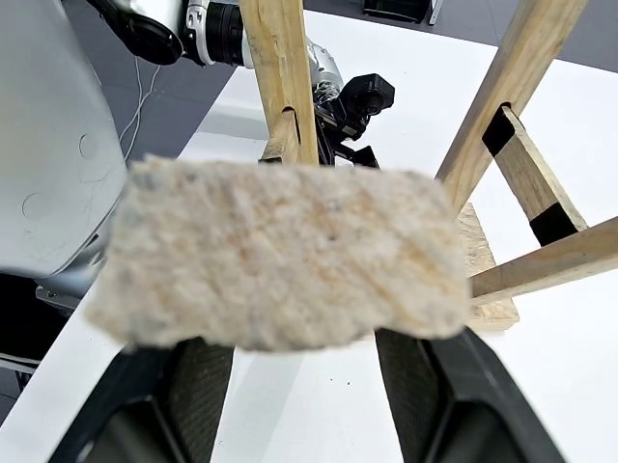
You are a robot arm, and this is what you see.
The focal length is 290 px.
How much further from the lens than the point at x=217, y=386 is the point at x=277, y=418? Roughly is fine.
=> 16 centimetres
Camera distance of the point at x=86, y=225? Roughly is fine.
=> 26 centimetres
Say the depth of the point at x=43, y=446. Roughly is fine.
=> 21 centimetres
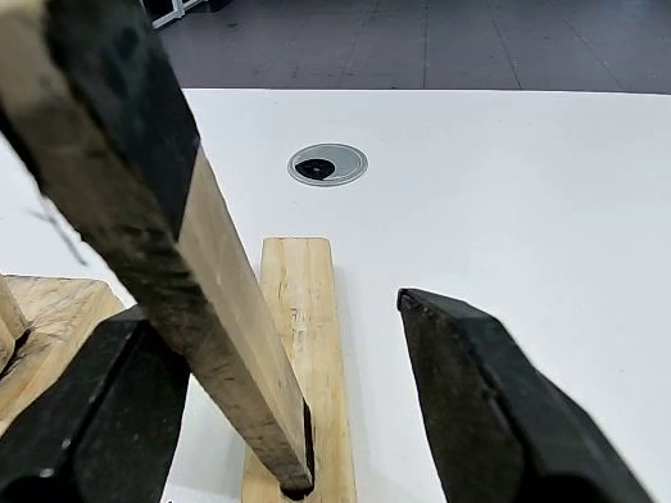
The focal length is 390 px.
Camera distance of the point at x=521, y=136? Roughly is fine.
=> 31 centimetres
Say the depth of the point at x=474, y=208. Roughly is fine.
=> 25 centimetres
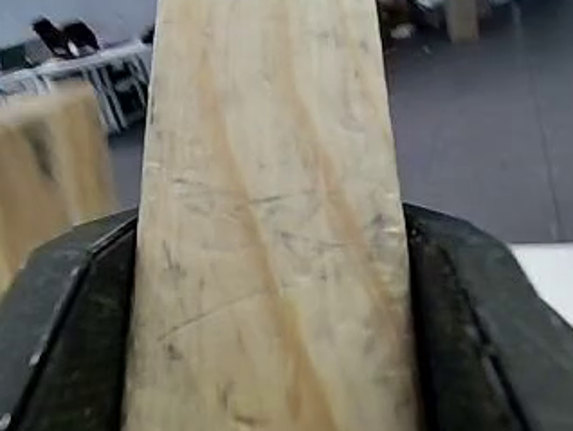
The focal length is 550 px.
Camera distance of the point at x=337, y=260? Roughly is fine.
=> 8 centimetres
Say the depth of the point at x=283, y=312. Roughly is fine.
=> 7 centimetres
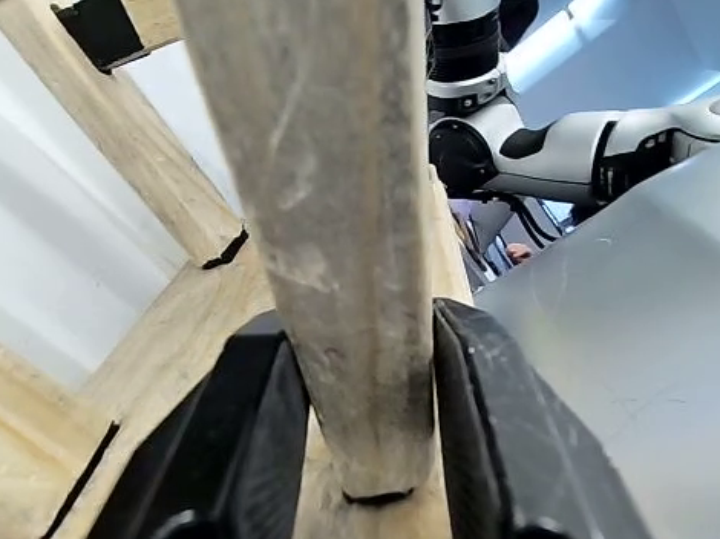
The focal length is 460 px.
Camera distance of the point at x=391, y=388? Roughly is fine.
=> 8 centimetres
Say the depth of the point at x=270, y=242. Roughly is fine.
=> 6 centimetres
